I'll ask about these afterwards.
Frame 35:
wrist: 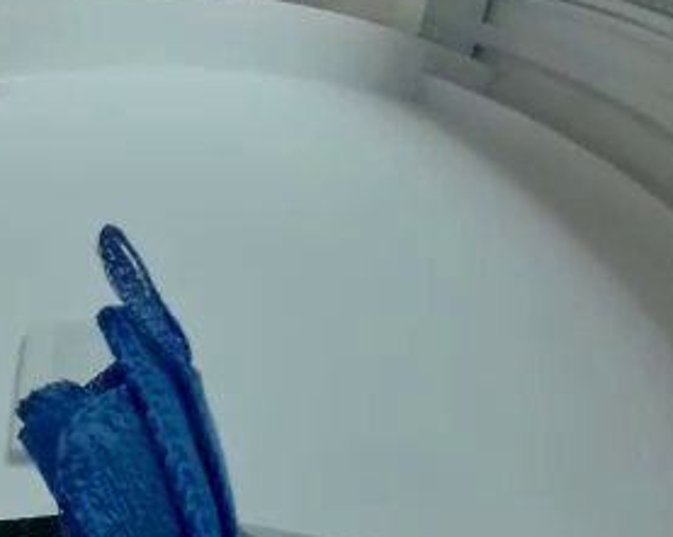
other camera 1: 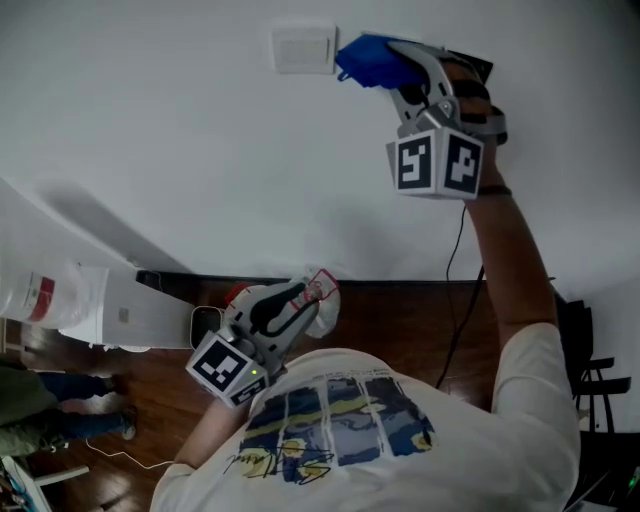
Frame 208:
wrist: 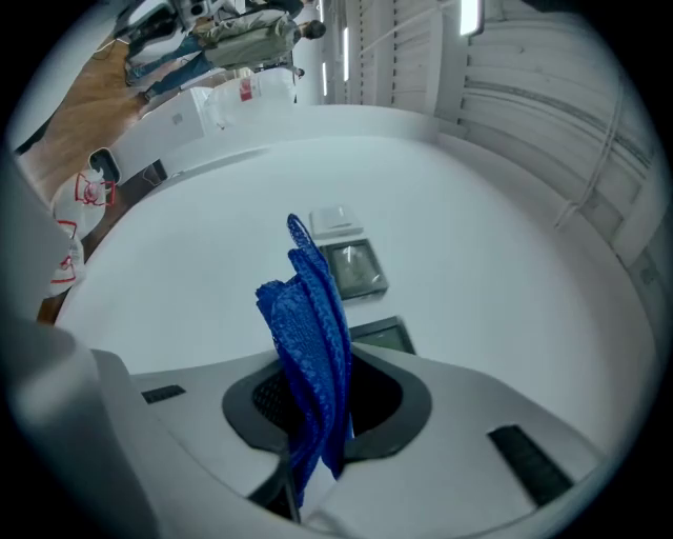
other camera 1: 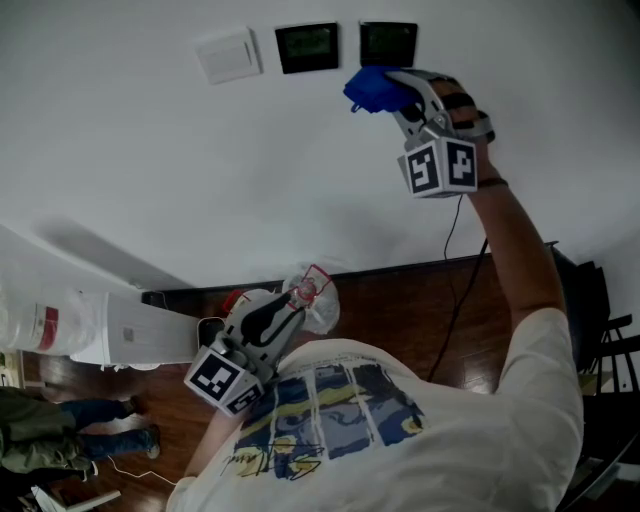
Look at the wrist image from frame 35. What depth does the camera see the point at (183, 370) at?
86 millimeters.
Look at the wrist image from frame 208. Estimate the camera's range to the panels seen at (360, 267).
213 millimeters.
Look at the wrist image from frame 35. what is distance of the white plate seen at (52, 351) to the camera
162 millimeters.
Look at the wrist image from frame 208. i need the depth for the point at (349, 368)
81 millimeters.
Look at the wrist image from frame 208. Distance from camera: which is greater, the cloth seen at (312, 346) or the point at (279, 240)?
The point at (279, 240).
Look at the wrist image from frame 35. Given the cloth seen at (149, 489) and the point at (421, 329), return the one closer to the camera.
The cloth seen at (149, 489).
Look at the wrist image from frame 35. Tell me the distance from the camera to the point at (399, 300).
325 millimeters.
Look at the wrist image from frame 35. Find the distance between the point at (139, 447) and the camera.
66 millimeters.
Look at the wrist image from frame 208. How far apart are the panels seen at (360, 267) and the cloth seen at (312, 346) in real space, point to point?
150 millimeters.
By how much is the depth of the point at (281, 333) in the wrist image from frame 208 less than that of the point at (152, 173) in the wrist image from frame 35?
322 millimeters.
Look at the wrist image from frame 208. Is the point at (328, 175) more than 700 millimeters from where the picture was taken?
Nope.
